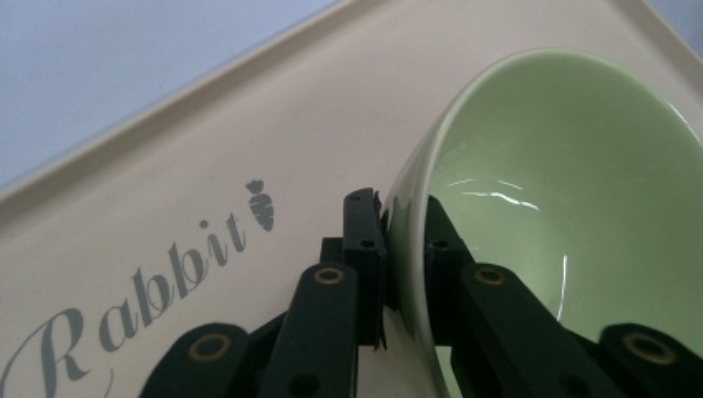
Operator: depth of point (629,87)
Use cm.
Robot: 9.1 centimetres
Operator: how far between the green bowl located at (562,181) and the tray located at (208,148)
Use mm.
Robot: 129 millimetres
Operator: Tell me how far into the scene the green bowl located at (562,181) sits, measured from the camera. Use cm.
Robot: 12.4 centimetres
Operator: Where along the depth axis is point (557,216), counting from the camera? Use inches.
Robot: 5.2 inches
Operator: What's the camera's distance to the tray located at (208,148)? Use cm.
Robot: 13.6 centimetres
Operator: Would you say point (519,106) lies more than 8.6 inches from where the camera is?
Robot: no
